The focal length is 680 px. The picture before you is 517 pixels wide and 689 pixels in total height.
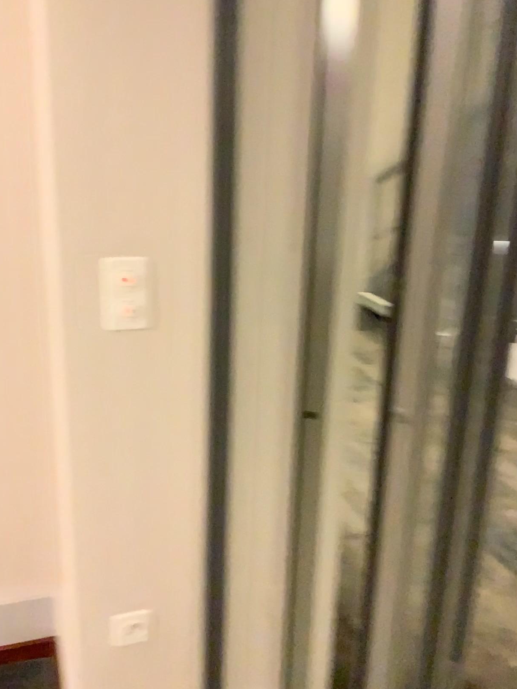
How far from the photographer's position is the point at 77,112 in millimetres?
1229

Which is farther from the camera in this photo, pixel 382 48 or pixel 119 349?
pixel 119 349

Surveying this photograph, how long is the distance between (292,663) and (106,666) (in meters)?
0.67

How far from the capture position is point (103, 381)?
1367mm

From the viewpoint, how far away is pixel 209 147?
1255 mm

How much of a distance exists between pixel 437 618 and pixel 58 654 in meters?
1.00

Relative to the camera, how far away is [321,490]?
3.29 ft

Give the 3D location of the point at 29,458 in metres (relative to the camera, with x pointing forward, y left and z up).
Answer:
(1.81, 0.60, -0.30)

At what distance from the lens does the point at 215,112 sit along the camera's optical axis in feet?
4.04

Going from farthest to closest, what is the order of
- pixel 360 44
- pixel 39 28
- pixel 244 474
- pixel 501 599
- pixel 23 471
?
pixel 501 599 > pixel 23 471 > pixel 244 474 > pixel 39 28 > pixel 360 44

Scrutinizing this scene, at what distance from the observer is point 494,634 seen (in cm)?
213

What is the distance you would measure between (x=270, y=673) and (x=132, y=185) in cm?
112

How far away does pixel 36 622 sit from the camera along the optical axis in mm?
1966

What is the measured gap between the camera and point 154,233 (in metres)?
1.31

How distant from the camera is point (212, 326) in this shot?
1297mm

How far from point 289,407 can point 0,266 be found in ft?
2.61

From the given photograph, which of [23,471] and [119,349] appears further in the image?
[23,471]

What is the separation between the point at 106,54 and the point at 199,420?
741mm

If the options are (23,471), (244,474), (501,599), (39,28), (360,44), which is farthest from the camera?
(501,599)

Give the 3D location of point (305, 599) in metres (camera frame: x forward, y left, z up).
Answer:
(1.08, -0.07, -0.40)

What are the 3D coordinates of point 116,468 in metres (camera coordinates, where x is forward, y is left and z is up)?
(1.44, 0.30, -0.26)

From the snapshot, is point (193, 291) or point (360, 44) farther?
point (193, 291)

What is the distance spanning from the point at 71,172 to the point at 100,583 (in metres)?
0.88
